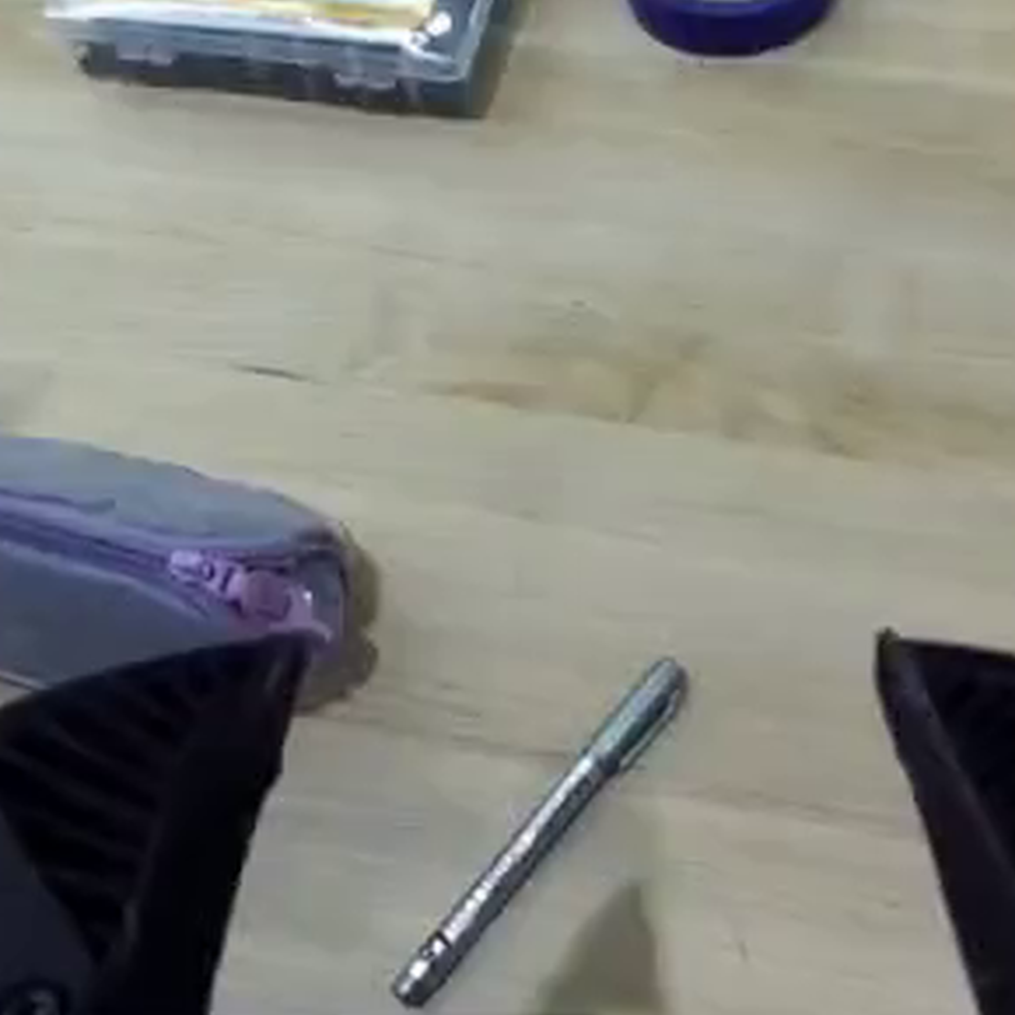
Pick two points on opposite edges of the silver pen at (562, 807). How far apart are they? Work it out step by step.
Actual size: about 14.1 cm
Endpoints: (399, 998), (681, 668)
Size in pixels = sqrt((681 - 399)^2 + (998 - 668)^2) = 434 px
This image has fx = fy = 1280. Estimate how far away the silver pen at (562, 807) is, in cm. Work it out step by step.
Distance from the camera = focal length * actual size / size in pixels = 1280 * 14.1 / 434 = 41.6 cm
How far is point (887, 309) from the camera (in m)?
0.501
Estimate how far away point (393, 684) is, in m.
0.460
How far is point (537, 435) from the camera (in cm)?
49.5
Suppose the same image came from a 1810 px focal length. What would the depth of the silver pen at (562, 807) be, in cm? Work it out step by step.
Distance from the camera = focal length * actual size / size in pixels = 1810 * 14.1 / 434 = 58.8 cm
